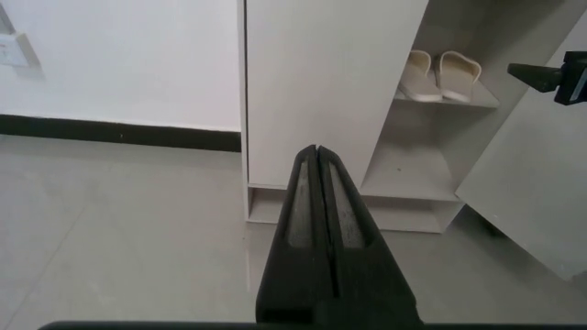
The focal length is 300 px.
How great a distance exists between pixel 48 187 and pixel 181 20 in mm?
594

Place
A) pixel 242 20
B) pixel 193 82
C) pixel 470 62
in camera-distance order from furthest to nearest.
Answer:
pixel 193 82 > pixel 470 62 > pixel 242 20

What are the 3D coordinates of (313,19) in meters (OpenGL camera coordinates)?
(0.034, 0.230, -0.449)

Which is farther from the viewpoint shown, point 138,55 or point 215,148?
point 215,148

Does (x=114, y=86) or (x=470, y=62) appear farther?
(x=114, y=86)

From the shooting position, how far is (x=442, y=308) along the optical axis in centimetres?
69.8

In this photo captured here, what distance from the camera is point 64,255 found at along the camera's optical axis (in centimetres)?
70.4

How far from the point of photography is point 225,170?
923mm

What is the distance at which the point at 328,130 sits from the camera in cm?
59.6

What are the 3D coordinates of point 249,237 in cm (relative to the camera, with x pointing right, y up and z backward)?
(-10.8, -17.7, -78.4)

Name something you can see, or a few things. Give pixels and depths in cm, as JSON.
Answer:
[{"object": "closed door", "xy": [330, 82], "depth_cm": 52.3}]

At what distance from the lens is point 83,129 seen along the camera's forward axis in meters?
0.93

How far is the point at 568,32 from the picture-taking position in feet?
1.57

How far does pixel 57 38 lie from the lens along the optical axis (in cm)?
75.5

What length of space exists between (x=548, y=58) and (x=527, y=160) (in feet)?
0.62

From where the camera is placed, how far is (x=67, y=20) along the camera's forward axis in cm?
72.8

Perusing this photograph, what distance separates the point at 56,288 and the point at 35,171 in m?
0.40

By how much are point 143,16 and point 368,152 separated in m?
0.63
